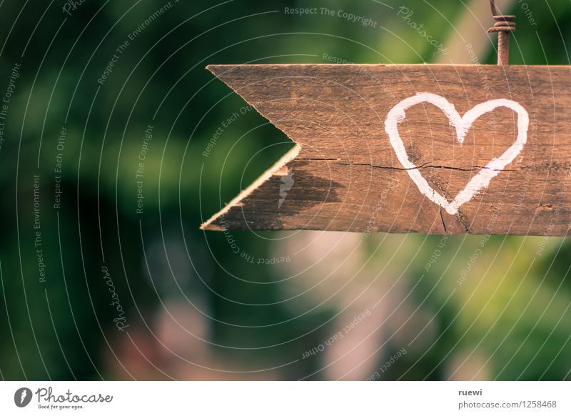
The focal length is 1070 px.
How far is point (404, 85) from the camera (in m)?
0.628
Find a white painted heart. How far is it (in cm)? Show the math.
Position in the image: (460, 134)
Endpoints: (390, 142), (523, 145)
Apparent size = √((523 - 390)² + (145 - 142)²) = 133 px
Physical size ≈ 7.8 cm
Distance from the camera = focal length · physical size / apparent size = 1070 · 7.8 / 133 = 62.8 cm
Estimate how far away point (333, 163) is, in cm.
61.5
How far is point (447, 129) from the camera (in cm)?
62.9
